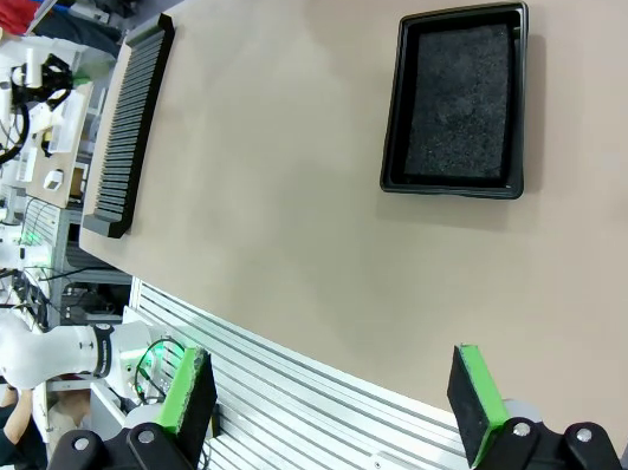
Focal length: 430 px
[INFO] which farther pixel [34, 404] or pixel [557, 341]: pixel [34, 404]
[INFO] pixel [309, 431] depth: 64.8 centimeters
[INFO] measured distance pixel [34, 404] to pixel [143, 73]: 212.8 centimeters
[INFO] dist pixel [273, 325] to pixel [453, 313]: 23.5 centimeters
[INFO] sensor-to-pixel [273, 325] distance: 51.8 centimeters
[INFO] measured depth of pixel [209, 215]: 63.1 centimeters
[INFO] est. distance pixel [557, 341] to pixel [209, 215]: 49.9 centimeters
